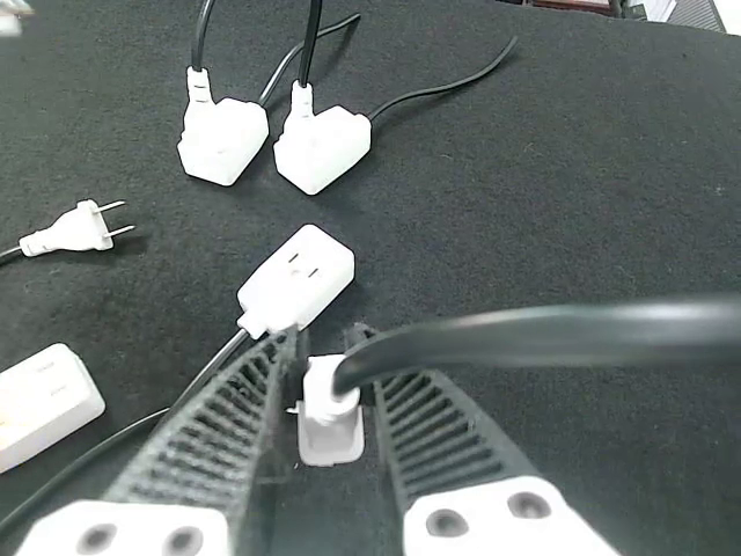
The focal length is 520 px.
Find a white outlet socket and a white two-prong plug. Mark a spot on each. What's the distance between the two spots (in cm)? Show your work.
White outlet socket: pixel (299, 276), depth ≈ 22.4 cm
White two-prong plug: pixel (329, 419), depth ≈ 11.1 cm
Gap in the image plane ≈ 3.5 cm
Depth gap = 22.4 - 11.1 = 11.3 cm
Straight-line distance = sqrt(gap in the image plane^2 + depth gap^2) = sqrt(3.5^2 + 11.3^2) = 11.8 cm
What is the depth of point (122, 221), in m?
0.264
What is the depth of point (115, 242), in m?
0.257
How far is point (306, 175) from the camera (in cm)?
26.6
